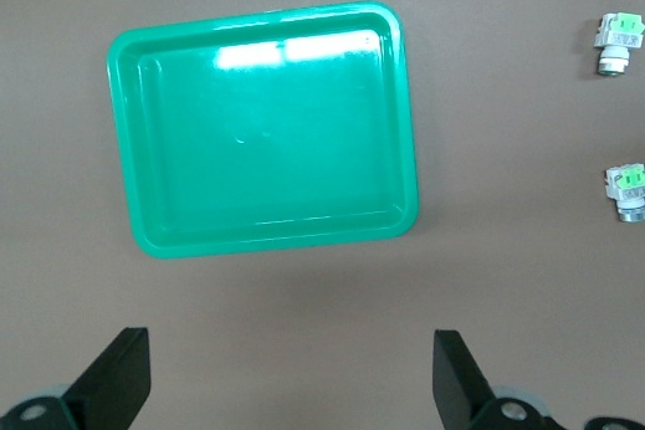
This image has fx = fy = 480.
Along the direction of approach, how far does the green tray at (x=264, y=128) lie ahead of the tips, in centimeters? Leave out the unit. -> 41.0
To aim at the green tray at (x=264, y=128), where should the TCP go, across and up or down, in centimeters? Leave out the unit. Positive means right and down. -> (-6.0, -6.1)
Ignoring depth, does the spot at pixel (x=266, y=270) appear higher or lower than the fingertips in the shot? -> higher
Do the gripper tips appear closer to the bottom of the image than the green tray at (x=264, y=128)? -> yes
